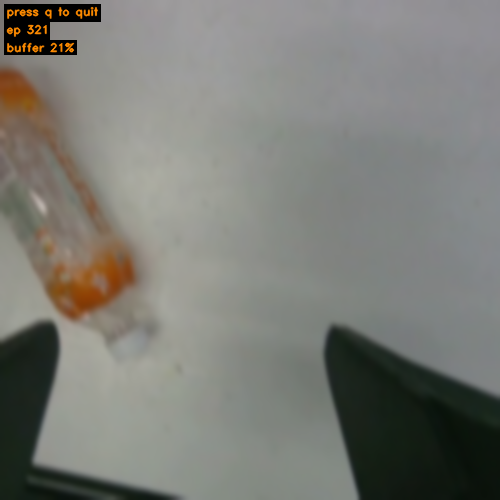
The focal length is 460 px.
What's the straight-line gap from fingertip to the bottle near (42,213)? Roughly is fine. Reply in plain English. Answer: Measured at the fingertips, my distance to the bottle near (42,213) is 189 mm.
